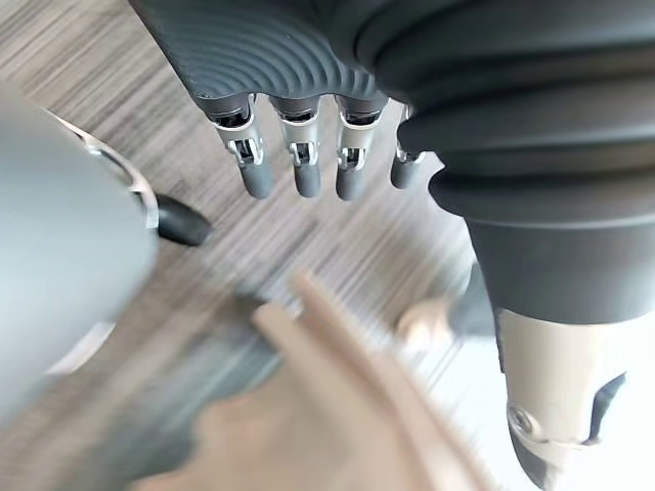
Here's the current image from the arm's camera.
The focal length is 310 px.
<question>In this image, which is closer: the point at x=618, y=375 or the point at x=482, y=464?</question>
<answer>point at x=618, y=375</answer>
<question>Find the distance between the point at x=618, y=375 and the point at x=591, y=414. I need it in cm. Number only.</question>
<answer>1.2</answer>
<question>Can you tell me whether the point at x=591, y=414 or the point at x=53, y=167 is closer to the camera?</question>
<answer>point at x=591, y=414</answer>
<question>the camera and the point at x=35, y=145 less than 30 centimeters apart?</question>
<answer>yep</answer>
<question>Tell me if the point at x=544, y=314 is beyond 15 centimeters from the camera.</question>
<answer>nope</answer>
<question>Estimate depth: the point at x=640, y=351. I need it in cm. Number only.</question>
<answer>6.7</answer>
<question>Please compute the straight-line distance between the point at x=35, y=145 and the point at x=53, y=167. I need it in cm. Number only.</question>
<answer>1.0</answer>
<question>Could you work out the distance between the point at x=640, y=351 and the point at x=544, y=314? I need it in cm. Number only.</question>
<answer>2.2</answer>
